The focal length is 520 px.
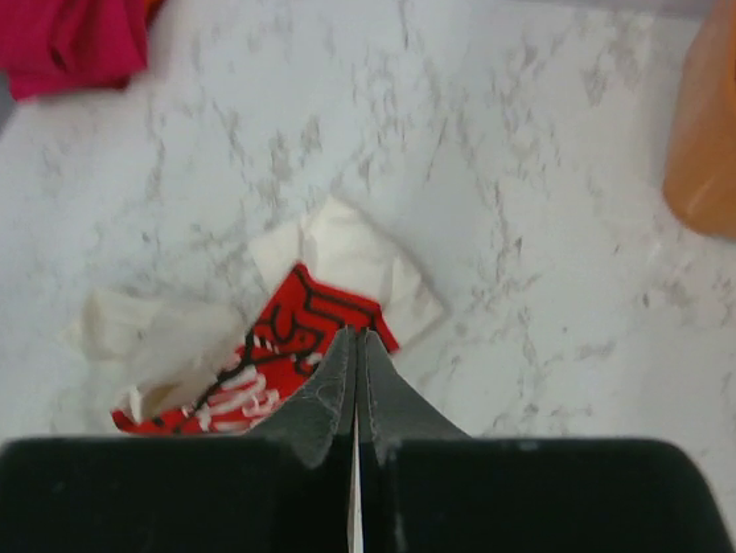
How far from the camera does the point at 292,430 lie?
0.261 feet

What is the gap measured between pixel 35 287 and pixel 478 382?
52.0 centimetres

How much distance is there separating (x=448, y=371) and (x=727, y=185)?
0.917ft

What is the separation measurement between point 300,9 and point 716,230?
554 mm

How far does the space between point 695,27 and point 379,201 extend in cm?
40.6

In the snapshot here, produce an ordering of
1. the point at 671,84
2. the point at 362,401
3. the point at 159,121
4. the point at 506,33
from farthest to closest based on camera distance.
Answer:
the point at 159,121 → the point at 506,33 → the point at 671,84 → the point at 362,401

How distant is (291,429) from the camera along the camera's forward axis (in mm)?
80

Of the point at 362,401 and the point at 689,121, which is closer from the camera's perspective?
the point at 362,401

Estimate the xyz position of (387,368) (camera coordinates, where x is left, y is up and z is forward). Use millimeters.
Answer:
(-4, -20, 111)

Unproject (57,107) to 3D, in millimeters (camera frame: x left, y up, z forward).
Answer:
(423, 230, 691)

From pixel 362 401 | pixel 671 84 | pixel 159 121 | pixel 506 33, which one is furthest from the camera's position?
pixel 159 121

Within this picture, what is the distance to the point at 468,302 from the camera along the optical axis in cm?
51.4

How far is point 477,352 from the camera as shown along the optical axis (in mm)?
497

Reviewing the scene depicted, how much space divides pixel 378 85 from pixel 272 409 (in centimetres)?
39.4

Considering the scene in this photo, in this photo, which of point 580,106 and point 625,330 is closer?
point 625,330

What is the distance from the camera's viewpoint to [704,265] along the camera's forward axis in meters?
0.49

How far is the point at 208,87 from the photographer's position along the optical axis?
658 millimetres

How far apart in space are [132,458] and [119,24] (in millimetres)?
731

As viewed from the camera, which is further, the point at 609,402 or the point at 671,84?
the point at 671,84

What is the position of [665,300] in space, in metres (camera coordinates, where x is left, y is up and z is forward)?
(-0.279, -0.023, 0.483)

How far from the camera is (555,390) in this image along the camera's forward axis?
0.47 m

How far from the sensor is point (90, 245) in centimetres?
61.0

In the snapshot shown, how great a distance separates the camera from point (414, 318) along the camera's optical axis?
0.50 metres
